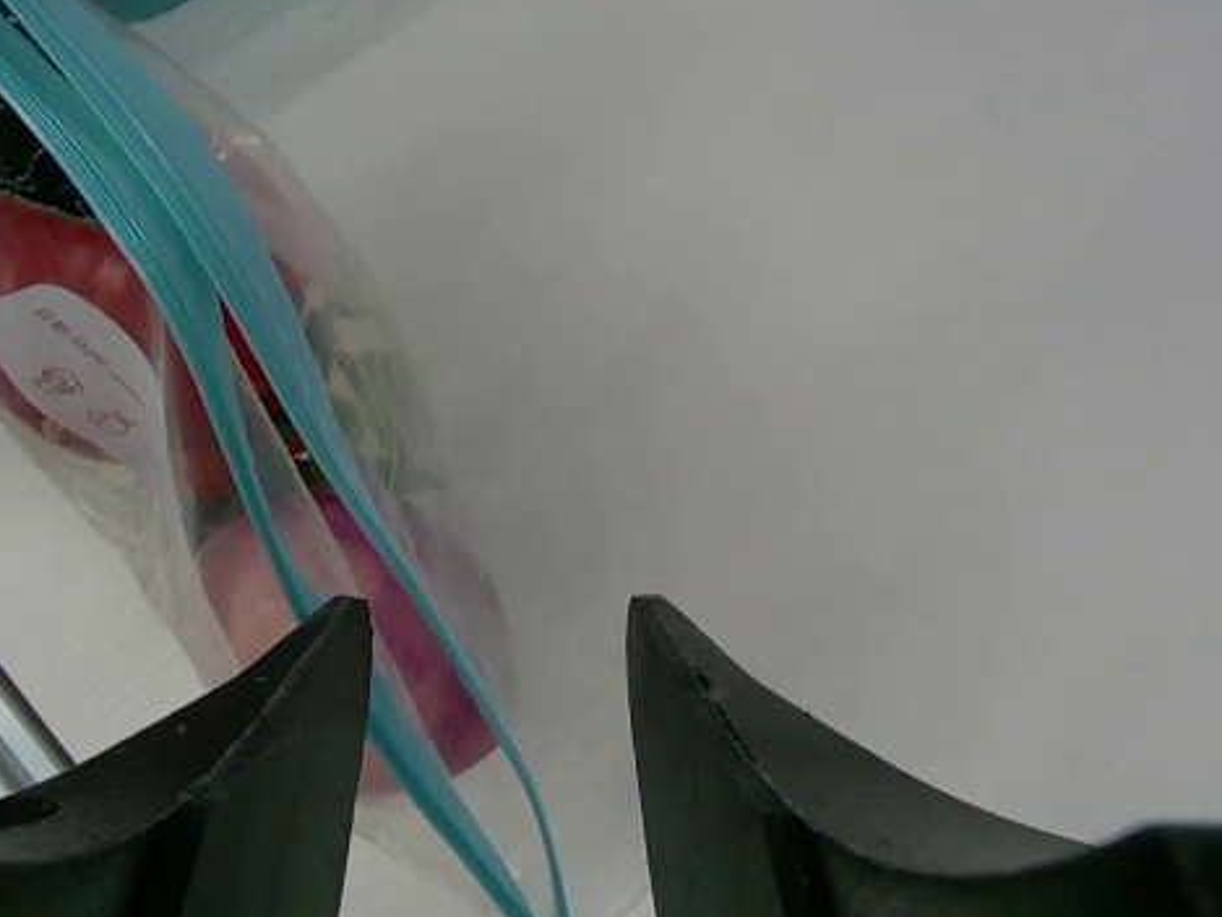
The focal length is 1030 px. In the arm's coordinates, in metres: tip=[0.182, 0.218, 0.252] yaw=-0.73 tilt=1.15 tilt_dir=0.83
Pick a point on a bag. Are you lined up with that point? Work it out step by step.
Bag: at (235, 376)
Going straight down, the gripper lands at: (488, 707)
Offset right in the picture: about -0.035 m
Offset up in the picture: about 0.029 m
Picture right, in the arm's axes = (cos(yaw), sin(yaw)) = (cos(-0.73), sin(-0.73)) = (0.745, -0.667)
Picture up, in the arm's axes = (-sin(yaw), cos(yaw)) = (0.667, 0.745)
Move = offset right * picture right + offset up * picture up = -0.035 * (0.745, -0.667) + 0.029 * (0.667, 0.745) = (-0.007, 0.045) m
Goal = tip + move = (0.182, 0.218) + (-0.007, 0.045) = (0.175, 0.263) m
Distance to move = sqrt((-0.007)^2 + 0.045^2) = 0.046 m
Lined up (within 0.02 m)? 0.046 >= 0.02, so no
